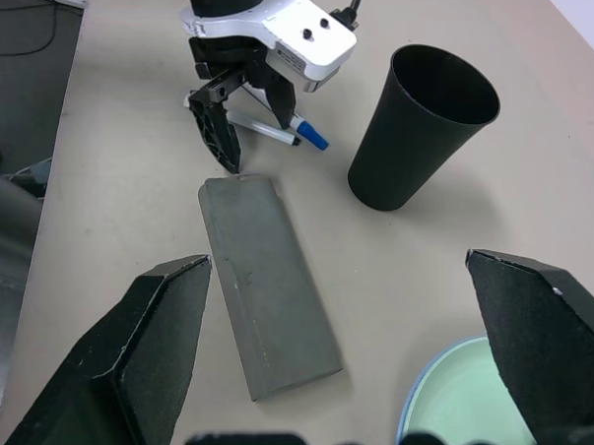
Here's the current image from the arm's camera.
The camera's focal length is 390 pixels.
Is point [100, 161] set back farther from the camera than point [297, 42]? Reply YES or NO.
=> YES
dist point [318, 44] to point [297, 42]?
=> approximately 0.5in
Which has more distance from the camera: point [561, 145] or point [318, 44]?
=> point [561, 145]
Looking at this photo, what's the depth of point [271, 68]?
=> approximately 10.6in
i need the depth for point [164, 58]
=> approximately 14.5in
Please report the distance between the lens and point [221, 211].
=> approximately 10.9in
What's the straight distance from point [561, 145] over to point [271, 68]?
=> approximately 15.0in
